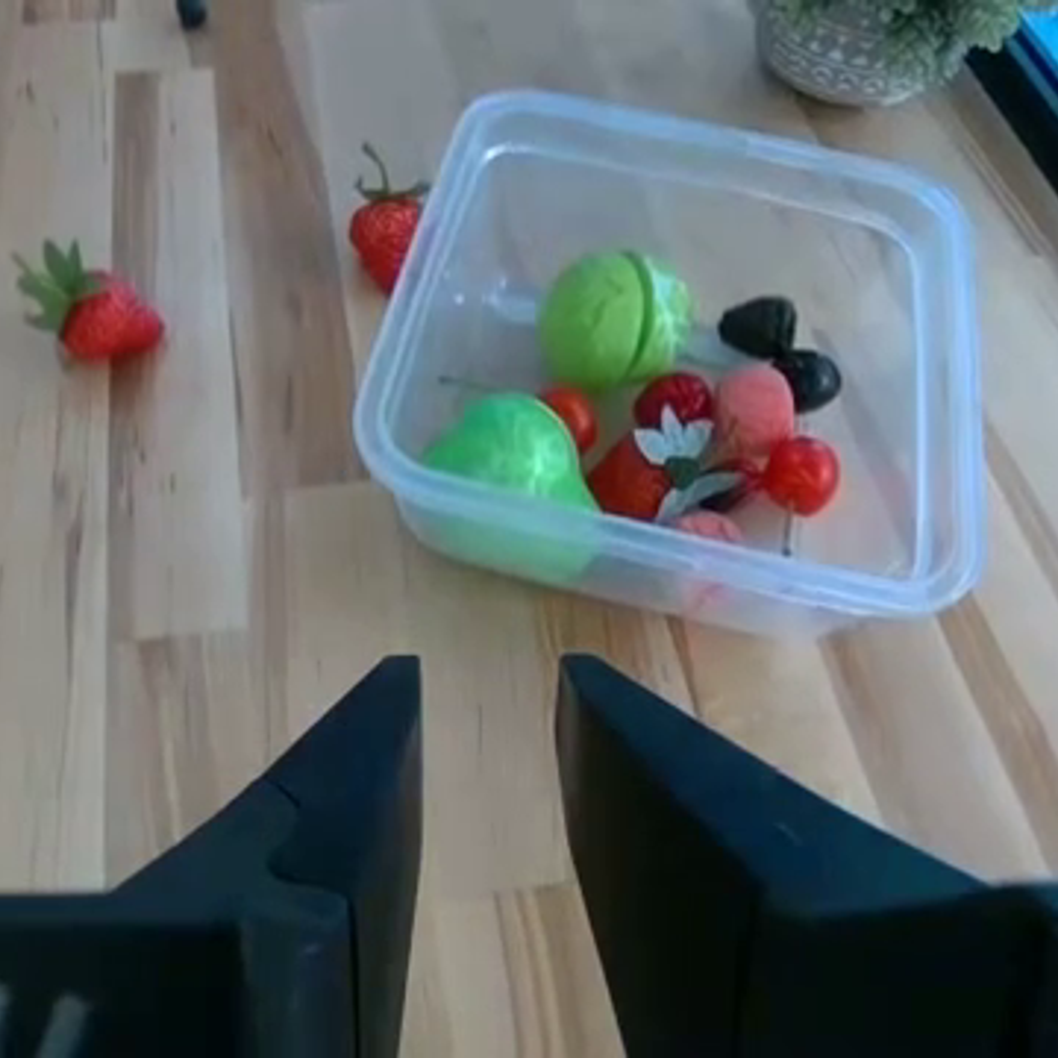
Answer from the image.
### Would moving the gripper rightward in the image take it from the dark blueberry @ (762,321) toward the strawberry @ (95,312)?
no

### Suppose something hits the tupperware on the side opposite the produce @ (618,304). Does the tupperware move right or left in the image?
left

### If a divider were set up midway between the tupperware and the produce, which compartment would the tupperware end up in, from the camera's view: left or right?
right

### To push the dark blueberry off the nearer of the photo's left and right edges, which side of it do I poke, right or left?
left

